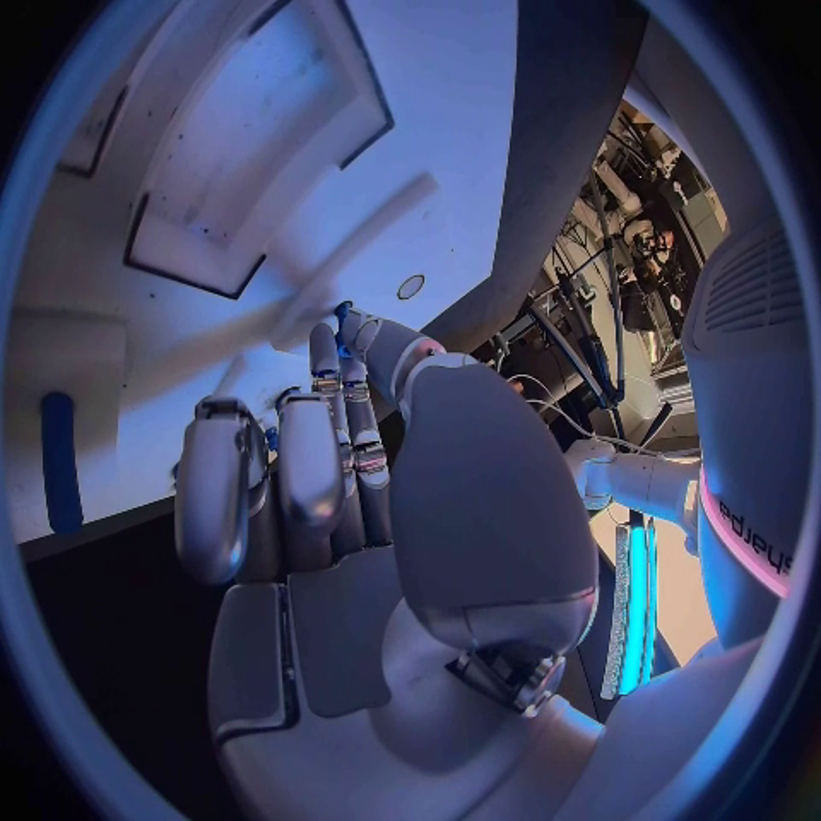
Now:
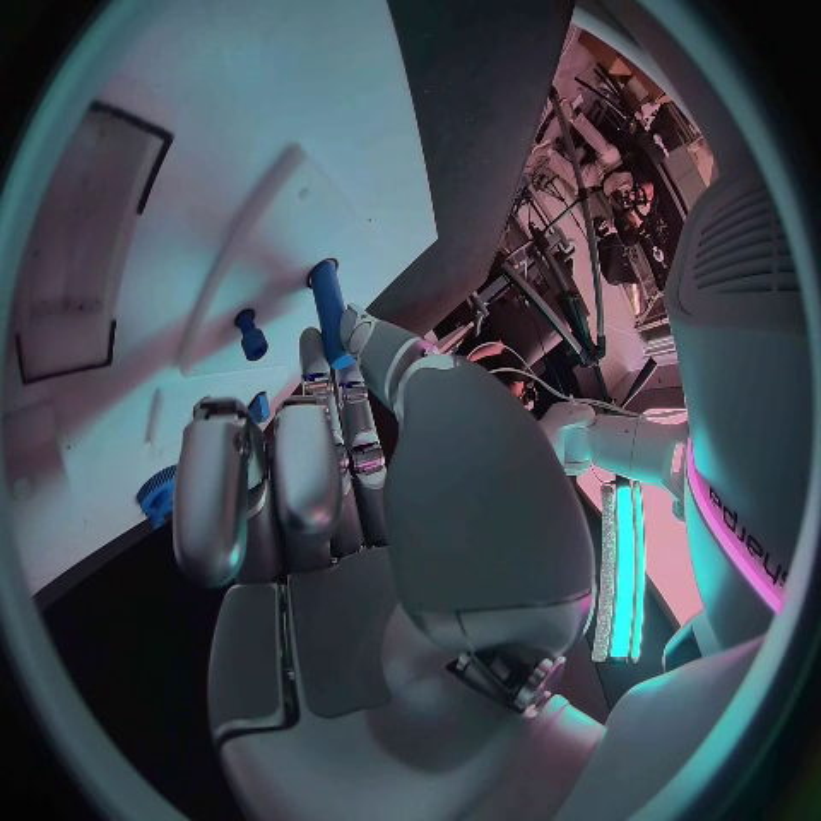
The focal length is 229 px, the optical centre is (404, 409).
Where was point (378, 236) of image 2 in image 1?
[452, 265]
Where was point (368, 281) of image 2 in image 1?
[433, 304]
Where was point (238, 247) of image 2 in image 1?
[363, 242]
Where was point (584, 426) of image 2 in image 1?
[604, 461]
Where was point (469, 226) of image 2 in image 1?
[514, 267]
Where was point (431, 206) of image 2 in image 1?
[493, 246]
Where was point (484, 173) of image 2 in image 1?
[536, 223]
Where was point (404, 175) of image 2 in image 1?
[483, 218]
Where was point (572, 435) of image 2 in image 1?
[593, 469]
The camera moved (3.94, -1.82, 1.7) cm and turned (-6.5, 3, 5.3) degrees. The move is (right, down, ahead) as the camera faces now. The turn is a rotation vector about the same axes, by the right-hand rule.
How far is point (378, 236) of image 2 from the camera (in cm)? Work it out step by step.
Same point in image 1: (452, 265)
Lens distortion: too large to triangulate
Depth ≈ 14.5 cm
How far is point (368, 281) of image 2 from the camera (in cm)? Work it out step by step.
Same point in image 1: (433, 304)
Lens distortion: too large to triangulate
Depth ≈ 18.7 cm
